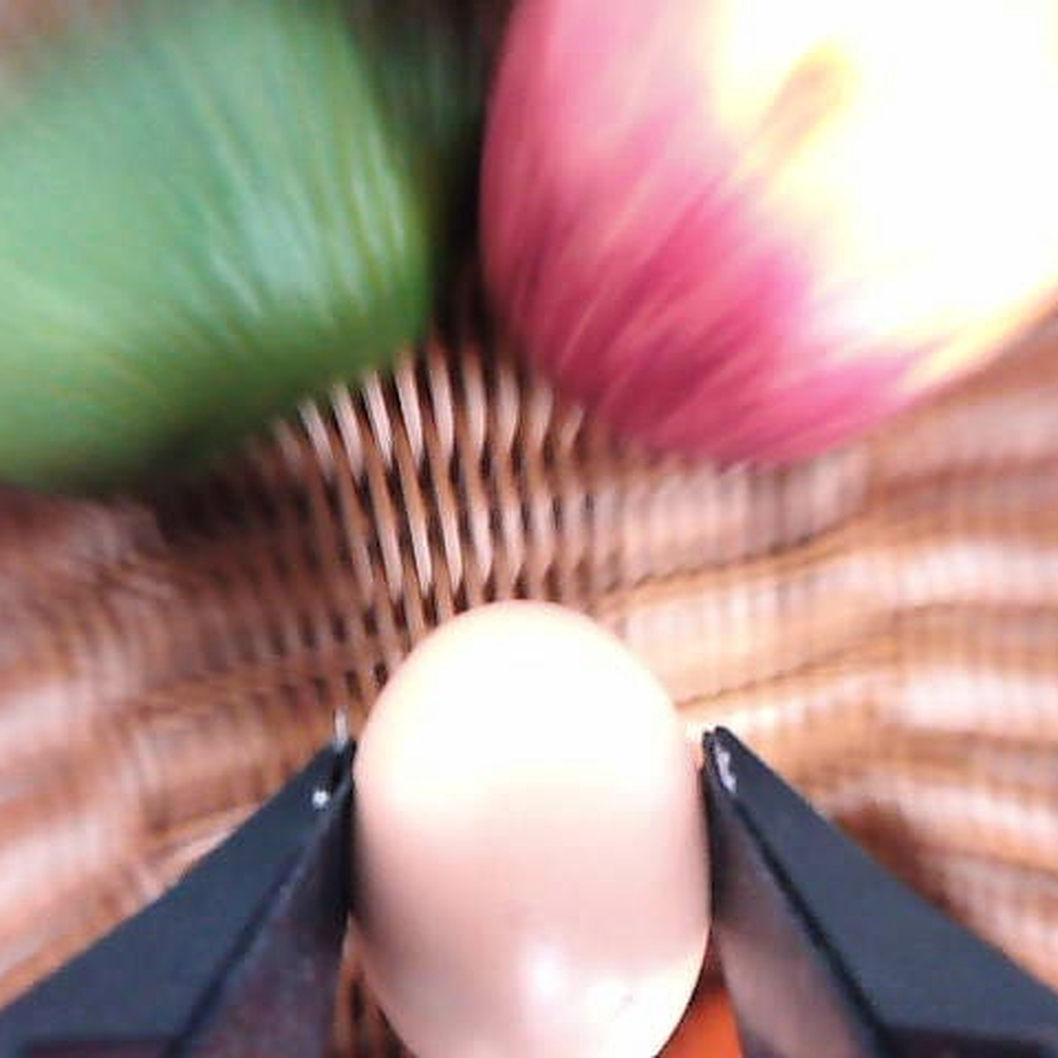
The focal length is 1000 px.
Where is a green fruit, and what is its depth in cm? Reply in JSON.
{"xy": [188, 230], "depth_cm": 11.7}
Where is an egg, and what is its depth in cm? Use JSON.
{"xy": [532, 860], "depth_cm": 10.4}
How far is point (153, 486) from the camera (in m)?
0.142
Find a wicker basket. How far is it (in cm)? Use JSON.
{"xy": [953, 616], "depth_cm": 16.7}
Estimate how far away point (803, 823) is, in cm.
10.0
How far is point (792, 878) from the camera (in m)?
0.089
